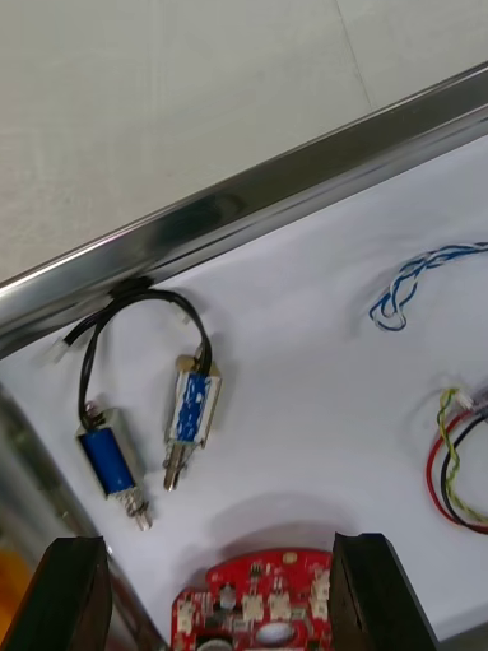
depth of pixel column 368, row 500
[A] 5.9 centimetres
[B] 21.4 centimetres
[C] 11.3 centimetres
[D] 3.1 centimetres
B
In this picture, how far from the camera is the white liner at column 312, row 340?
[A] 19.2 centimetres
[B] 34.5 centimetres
A
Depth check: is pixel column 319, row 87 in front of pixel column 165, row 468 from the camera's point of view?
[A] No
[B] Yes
B
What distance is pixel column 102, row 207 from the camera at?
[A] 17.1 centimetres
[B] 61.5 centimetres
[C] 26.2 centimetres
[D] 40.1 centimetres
A
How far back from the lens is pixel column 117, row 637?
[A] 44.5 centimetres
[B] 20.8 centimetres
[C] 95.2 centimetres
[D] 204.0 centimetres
B
